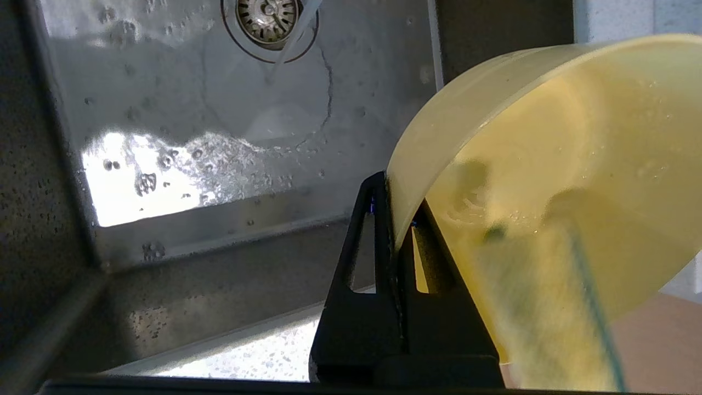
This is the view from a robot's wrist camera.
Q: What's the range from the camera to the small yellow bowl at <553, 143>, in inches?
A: 5.9 in from the camera.
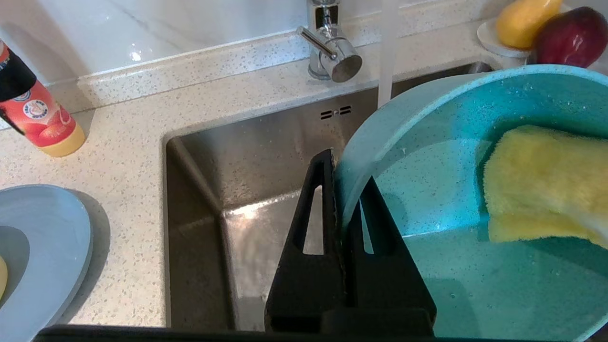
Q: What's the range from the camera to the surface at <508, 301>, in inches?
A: 5.1 in from the camera.
